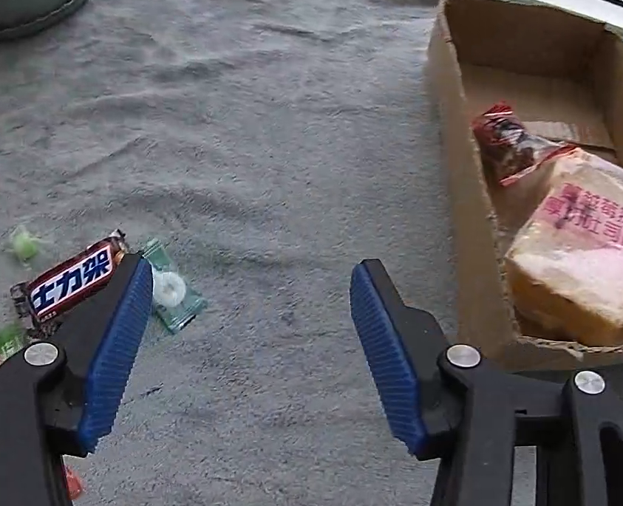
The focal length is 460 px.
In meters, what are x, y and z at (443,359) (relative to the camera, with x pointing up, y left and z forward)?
(-0.021, -0.025, 0.083)

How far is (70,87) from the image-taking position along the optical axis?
0.30 meters

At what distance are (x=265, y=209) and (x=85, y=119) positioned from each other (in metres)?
0.15

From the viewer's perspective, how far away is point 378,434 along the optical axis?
0.689 feet

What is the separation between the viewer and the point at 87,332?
8.2 cm

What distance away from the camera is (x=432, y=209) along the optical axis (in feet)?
0.89

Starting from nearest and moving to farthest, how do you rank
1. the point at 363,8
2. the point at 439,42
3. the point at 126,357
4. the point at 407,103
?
the point at 126,357 → the point at 439,42 → the point at 407,103 → the point at 363,8

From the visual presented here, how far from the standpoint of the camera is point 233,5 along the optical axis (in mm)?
357

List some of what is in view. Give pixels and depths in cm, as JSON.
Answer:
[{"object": "red snack bag", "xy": [504, 143], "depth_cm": 25.4}, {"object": "bread pack", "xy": [585, 254], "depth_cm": 20.9}]

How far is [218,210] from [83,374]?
19.5cm

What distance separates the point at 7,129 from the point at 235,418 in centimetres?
26.2

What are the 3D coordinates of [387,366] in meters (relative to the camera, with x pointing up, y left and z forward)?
(-0.023, -0.016, 0.091)

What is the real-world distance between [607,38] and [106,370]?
0.40 m

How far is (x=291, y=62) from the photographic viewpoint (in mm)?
323

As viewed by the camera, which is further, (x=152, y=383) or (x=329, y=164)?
(x=329, y=164)

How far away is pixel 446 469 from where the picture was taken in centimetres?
6.9

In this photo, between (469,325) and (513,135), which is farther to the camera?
(513,135)

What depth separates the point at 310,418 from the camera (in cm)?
21.1
